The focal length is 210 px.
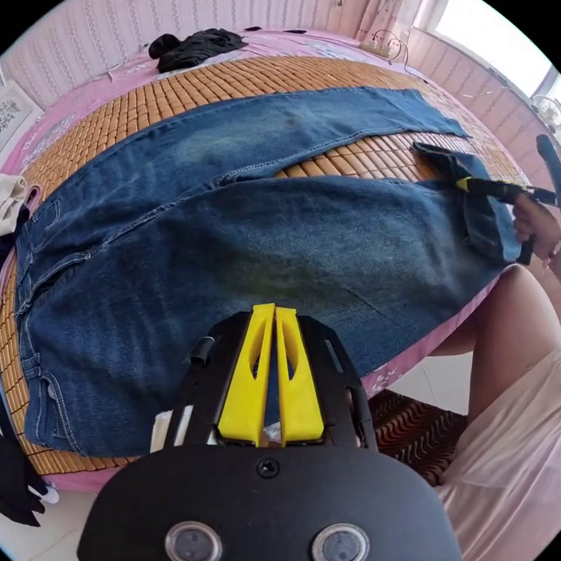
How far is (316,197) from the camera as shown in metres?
0.22

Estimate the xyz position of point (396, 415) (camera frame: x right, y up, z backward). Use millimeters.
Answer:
(266, -294, -357)

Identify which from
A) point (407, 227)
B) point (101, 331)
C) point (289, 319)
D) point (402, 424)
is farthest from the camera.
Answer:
point (402, 424)

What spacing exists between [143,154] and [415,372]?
1101 millimetres

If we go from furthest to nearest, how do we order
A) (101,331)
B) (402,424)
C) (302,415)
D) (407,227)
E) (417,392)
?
(417,392) → (402,424) → (407,227) → (101,331) → (302,415)

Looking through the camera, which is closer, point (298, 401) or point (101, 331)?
point (298, 401)

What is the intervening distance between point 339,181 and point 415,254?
123 mm

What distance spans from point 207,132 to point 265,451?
1.293 ft

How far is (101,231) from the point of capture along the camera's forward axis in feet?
0.62

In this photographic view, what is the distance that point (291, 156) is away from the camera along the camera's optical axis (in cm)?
26.4

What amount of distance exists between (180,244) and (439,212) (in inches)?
13.80

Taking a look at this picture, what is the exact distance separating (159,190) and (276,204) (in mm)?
150

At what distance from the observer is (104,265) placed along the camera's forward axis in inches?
6.61

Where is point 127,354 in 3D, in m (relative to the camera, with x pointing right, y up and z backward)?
(-0.141, -0.064, -0.150)

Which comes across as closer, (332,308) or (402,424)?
(332,308)

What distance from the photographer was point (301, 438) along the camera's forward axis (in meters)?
0.05

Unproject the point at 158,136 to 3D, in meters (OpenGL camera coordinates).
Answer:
(-0.205, 0.256, -0.274)

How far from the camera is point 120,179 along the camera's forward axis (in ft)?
0.78

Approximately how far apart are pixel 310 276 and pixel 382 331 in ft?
0.30

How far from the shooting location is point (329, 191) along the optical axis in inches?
8.73

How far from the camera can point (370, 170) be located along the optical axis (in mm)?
284

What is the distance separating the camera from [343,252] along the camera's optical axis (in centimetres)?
20.6

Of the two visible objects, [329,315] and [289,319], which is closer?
[289,319]
